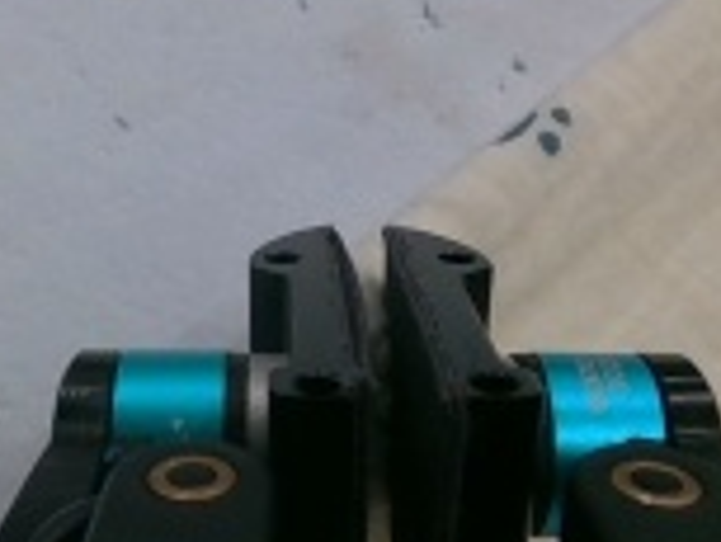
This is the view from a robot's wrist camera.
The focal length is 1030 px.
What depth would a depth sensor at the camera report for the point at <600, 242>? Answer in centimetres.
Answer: 14.1
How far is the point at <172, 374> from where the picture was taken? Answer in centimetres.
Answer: 8.4
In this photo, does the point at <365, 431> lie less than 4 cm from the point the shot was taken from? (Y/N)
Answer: N
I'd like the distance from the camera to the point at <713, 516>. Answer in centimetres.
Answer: 7.0
